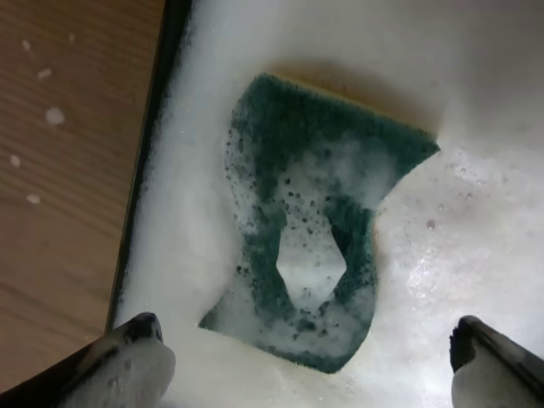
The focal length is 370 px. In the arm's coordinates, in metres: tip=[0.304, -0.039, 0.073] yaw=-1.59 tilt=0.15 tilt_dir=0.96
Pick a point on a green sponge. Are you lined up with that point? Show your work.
Green sponge: pixel (270, 170)
Where the gripper would land: (321, 243)
Error right in the picture ≈ -0.019 m
Error up in the picture ≈ 0.029 m
Picture right, in the arm's axes = (cos(yaw), sin(yaw)) = (cos(-1.59), sin(-1.59)) = (-0.019, -1.000)
Picture up, in the arm's axes = (-sin(yaw), cos(yaw)) = (1.000, -0.019)
Move = error right · picture right + error up · picture up = -0.019 · (-0.019, -1.000) + 0.029 · (1.000, -0.019) = (0.029, 0.018) m
Target = tip + move = (0.304, -0.039) + (0.029, 0.018) = (0.333, -0.021) m
Length of the move = √(0.029² + 0.018²) = 0.034 m
Lined up (within 0.02 m)? 0.034 ≥ 0.02, so no
